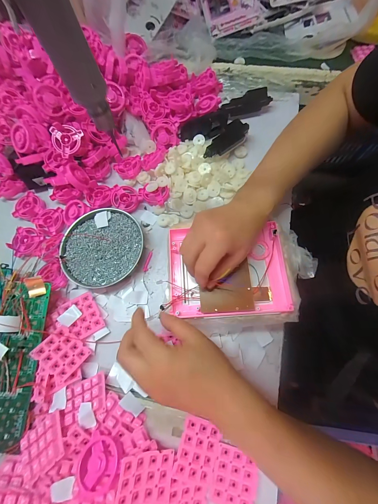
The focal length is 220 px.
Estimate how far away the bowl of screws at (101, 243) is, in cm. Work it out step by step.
Edges: (59, 248), (143, 248)
True span ≈ 14.0 cm
Apparent span = 143 − 59 = 84 px
Distance = focal length × true span / apparent span = 220 × 14.0 / 84 = 36.7 cm
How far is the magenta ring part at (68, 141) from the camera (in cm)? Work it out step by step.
Edges: (51, 136), (84, 136)
True span ≈ 5.8 cm
Apparent span = 84 − 51 = 33 px
Distance = focal length × true span / apparent span = 220 × 5.8 / 33 = 38.7 cm
